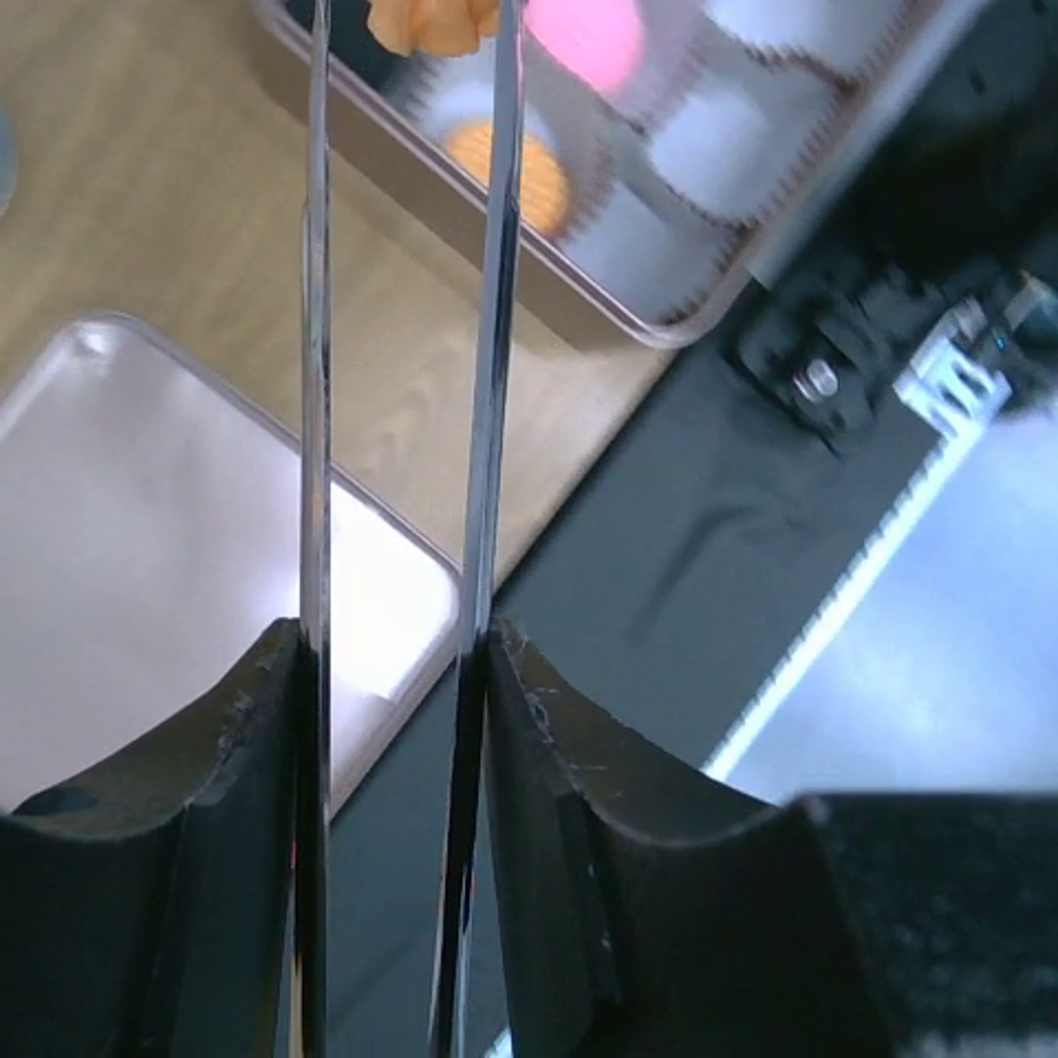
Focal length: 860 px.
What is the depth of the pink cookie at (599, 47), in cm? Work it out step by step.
Actual size ≈ 3.8 cm
Opposite edges: (545, 47), (642, 47)
Size in the image = 642 - 545 = 97 px
Distance = focal length × actual size / size in the image = 860 × 3.8 / 97 = 33.7 cm
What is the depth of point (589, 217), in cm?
32.5
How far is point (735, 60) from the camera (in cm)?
31.7
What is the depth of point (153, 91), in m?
0.306
